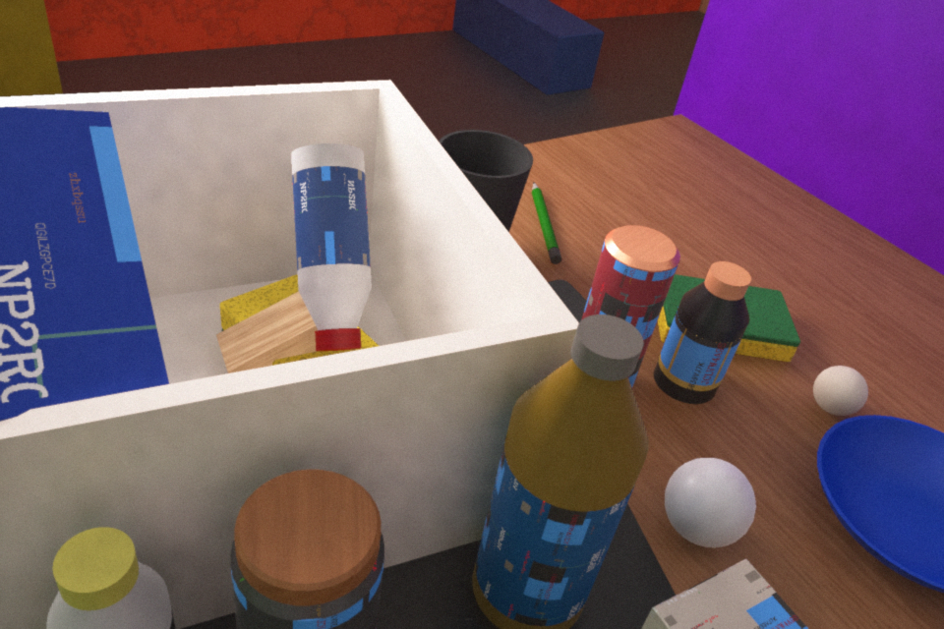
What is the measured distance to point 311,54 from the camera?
2782 millimetres

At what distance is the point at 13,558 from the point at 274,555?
0.123 m

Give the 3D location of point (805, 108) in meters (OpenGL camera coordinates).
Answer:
(0.386, 0.238, -0.910)

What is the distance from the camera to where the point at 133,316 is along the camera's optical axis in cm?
35.4

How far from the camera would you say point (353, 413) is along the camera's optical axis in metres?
0.373

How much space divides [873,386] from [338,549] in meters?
0.527

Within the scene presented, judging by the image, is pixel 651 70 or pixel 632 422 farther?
pixel 651 70

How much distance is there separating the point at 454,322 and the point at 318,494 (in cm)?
20.4

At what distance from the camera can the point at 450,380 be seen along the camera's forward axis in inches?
15.21

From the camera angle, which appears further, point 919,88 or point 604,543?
point 919,88

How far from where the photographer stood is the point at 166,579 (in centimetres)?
39.5

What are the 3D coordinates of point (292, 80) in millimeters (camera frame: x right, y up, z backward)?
(-593, 774, -2600)

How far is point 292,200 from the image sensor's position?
24.47 inches

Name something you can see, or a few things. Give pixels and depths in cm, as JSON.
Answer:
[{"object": "jar", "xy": [308, 554], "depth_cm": 32.2}, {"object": "ball", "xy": [710, 502], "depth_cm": 48.4}]

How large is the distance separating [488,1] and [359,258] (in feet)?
8.712

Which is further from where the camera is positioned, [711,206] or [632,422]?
[711,206]

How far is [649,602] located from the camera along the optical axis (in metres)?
0.478

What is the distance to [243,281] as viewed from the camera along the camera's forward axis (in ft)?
2.137
